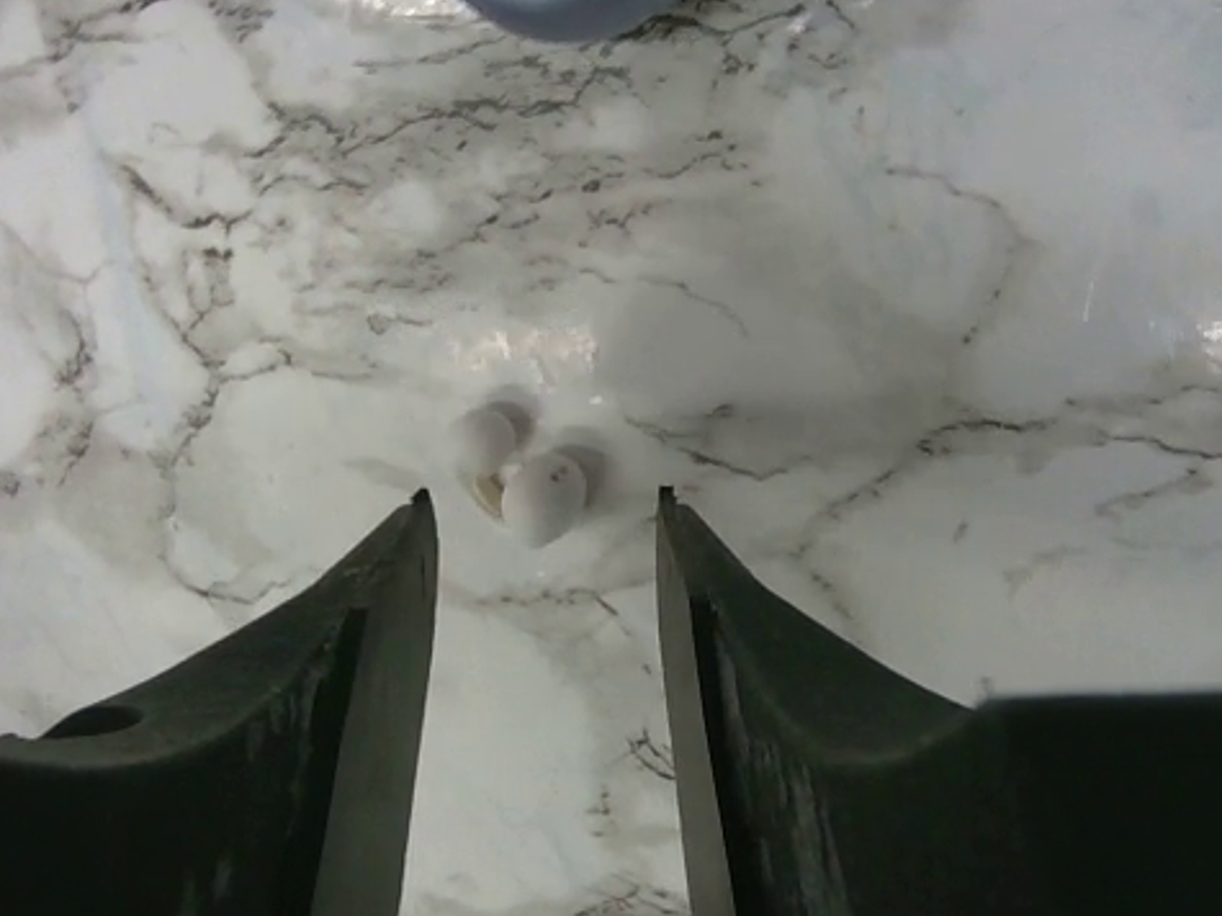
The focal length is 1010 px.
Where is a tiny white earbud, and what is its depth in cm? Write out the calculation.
Location: (546, 495)
Endpoints: (512, 530), (578, 465)
Span in the image = sqrt((578 - 512)**2 + (530 - 465)**2) = 93 px
True span ~ 1.7 cm
Depth = focal length * true span / span in the image = 1010 * 1.7 / 93 = 18.5 cm
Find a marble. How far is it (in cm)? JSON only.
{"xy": [966, 250], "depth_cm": 14.5}
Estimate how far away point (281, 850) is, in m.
0.074
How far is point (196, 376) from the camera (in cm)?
21.2
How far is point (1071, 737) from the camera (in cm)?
3.3
